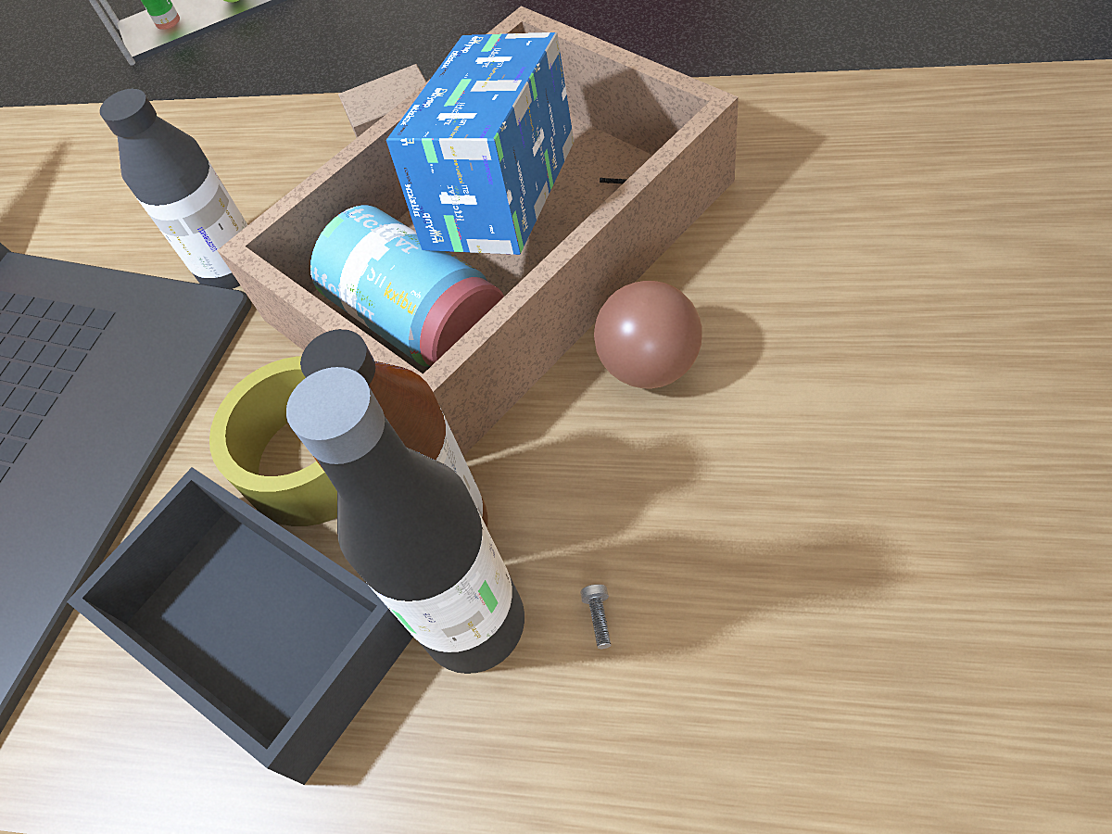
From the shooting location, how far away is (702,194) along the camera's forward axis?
622 millimetres

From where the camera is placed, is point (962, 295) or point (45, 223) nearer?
point (962, 295)

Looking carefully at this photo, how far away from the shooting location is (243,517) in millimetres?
514

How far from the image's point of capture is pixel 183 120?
0.781 m

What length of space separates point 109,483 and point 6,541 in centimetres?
7.1

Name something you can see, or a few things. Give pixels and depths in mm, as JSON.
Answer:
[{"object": "box", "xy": [485, 143], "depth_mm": 485}, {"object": "bolt", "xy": [598, 612], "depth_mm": 480}]

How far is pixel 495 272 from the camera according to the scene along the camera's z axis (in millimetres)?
631

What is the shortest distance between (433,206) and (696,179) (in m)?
0.189

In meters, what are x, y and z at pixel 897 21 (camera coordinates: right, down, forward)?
(0.767, -0.888, 1.975)

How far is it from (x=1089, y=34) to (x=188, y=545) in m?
2.099

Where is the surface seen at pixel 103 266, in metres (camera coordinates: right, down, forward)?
(-0.358, -0.119, 0.696)

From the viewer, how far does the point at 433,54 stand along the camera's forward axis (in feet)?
7.049

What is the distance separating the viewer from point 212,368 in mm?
619

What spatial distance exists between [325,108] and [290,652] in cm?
48.1

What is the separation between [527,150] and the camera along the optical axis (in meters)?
0.533

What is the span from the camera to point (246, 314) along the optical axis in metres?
0.643

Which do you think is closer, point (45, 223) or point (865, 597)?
point (865, 597)

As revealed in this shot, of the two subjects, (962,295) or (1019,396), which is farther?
(962,295)
